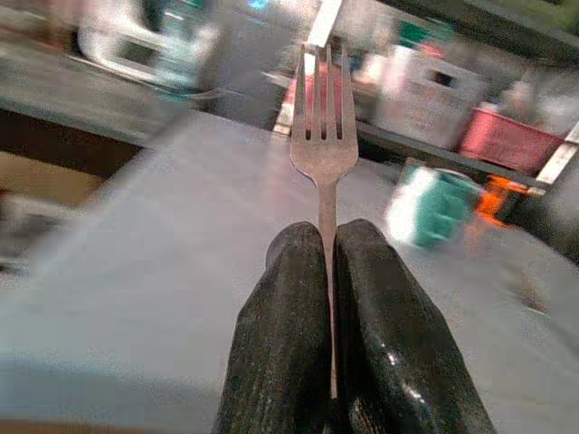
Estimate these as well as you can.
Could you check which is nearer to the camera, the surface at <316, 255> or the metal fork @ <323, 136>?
The surface at <316, 255>.
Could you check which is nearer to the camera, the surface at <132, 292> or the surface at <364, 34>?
The surface at <132, 292>.
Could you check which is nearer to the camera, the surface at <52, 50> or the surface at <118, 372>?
The surface at <118, 372>.
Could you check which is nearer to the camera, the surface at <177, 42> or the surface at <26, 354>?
The surface at <26, 354>.
